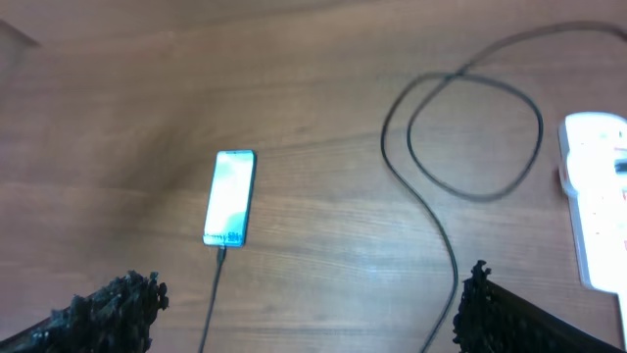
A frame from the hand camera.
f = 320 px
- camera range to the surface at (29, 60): 844 mm
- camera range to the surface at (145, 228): 569 mm
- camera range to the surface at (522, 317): 69 mm
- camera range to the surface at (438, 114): 476 mm
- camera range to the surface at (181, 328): 492 mm
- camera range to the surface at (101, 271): 569 mm
